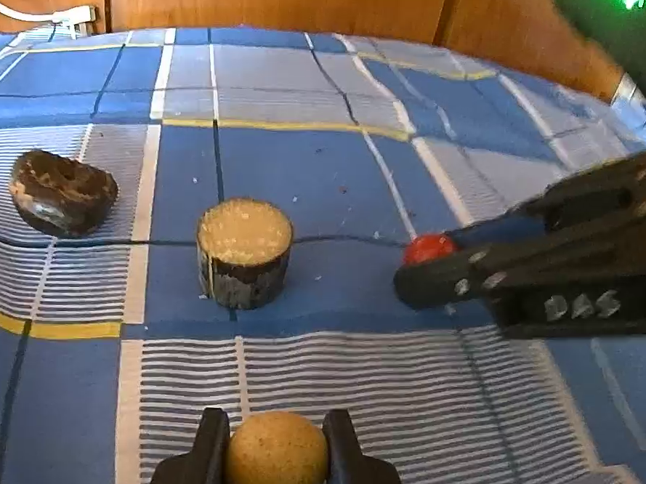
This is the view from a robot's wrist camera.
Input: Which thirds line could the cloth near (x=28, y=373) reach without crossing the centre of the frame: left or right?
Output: left
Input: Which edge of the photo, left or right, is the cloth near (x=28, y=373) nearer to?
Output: left
